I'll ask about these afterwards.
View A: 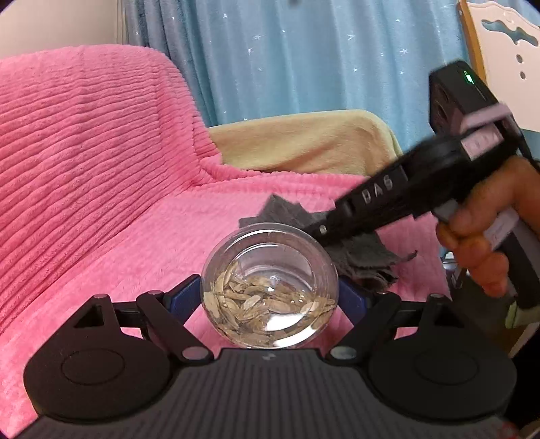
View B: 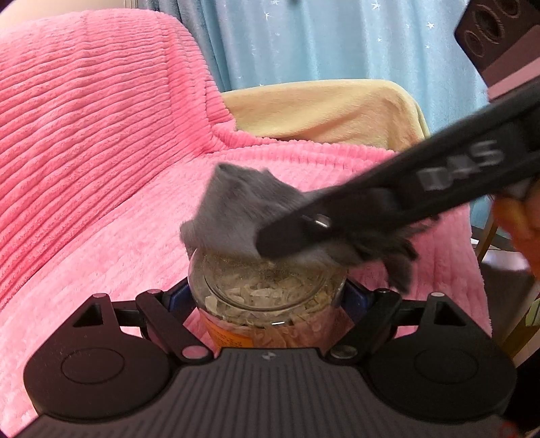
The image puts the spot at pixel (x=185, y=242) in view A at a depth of 0.380 meters.
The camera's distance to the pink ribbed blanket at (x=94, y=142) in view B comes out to 0.351 meters.
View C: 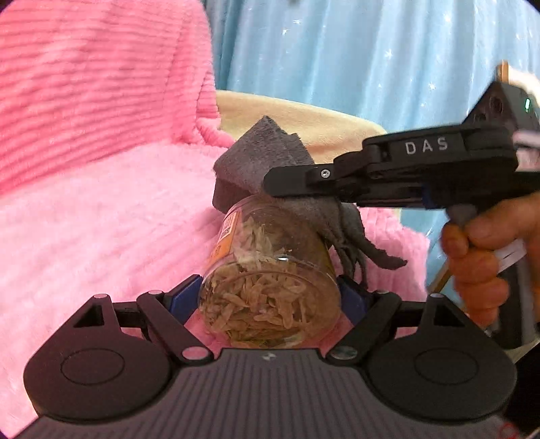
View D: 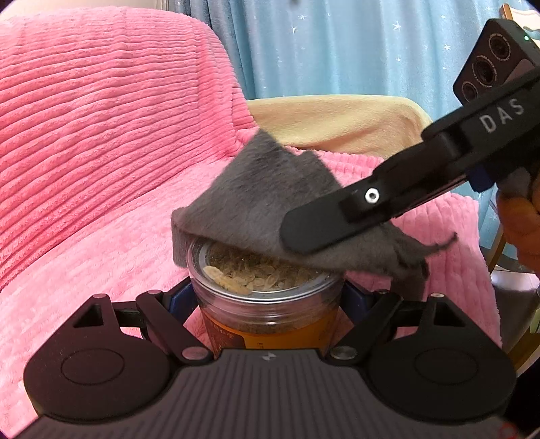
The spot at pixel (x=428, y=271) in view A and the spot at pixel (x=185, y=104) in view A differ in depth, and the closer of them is the spot at pixel (x=428, y=271) in view A.
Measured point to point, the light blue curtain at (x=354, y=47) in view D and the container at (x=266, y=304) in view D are 0.741 meters apart.
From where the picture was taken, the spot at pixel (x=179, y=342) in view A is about 0.067 meters away.
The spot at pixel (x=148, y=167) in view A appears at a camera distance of 0.529 meters.
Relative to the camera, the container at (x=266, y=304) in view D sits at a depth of 0.097 meters.
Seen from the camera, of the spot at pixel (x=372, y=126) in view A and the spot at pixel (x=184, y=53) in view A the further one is the spot at pixel (x=184, y=53) in view A.
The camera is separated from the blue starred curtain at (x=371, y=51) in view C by 0.625 meters.
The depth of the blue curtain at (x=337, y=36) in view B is 0.545 meters.
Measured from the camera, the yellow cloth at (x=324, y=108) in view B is 0.541 meters away.
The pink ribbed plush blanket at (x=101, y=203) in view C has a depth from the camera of 0.312 meters.
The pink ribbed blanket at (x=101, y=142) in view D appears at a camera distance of 0.352 meters.
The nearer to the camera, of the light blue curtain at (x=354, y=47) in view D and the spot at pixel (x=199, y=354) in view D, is the spot at pixel (x=199, y=354) in view D.
